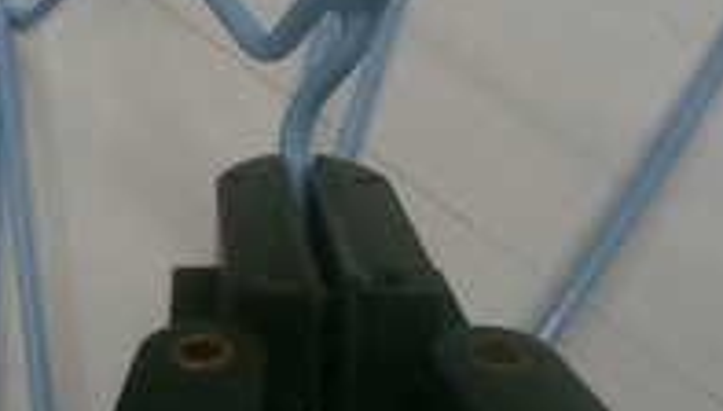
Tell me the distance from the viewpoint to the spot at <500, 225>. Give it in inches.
7.2

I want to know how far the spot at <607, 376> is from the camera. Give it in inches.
6.7

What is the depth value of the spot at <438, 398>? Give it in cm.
7.4

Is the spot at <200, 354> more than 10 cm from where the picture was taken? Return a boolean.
False

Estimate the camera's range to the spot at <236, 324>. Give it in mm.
77

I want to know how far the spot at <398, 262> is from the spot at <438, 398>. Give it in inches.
0.6

